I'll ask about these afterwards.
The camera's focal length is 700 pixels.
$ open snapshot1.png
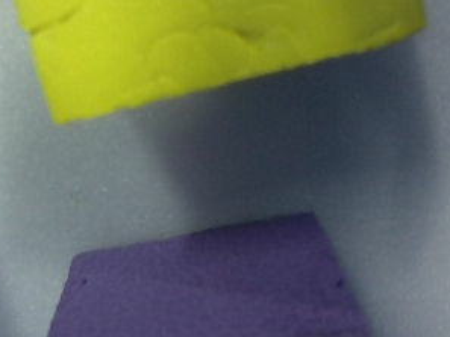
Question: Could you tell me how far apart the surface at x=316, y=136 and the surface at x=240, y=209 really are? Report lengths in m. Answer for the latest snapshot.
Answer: approx. 0.026 metres

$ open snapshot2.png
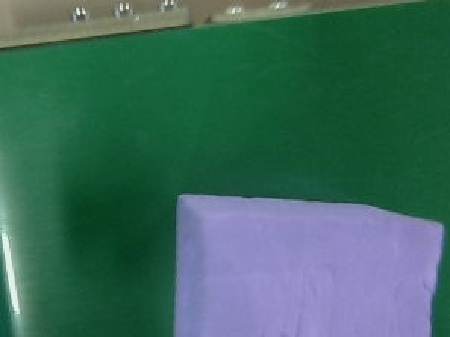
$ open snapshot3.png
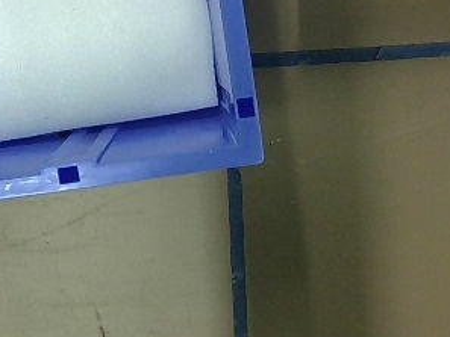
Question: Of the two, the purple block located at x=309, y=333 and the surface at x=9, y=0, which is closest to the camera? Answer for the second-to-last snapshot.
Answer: the purple block located at x=309, y=333

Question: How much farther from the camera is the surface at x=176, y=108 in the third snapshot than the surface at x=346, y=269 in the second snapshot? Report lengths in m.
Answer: 0.277 metres

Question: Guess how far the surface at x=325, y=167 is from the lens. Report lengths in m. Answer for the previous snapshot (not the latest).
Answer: approx. 0.228 metres

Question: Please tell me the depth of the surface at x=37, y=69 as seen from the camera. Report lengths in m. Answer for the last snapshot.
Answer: approx. 0.449 metres

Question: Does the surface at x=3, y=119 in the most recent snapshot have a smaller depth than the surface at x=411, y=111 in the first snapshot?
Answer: nope

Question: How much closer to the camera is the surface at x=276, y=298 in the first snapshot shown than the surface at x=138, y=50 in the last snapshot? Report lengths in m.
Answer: 0.308 metres

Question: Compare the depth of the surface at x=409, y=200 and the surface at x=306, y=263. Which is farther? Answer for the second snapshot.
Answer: the surface at x=409, y=200

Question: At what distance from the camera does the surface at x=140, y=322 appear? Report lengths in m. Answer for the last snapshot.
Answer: approx. 0.528 metres

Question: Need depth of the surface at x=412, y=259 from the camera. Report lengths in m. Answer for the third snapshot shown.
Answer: approx. 0.527 metres

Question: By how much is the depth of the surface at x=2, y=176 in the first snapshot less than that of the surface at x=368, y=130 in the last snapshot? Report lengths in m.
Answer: 0.340 metres

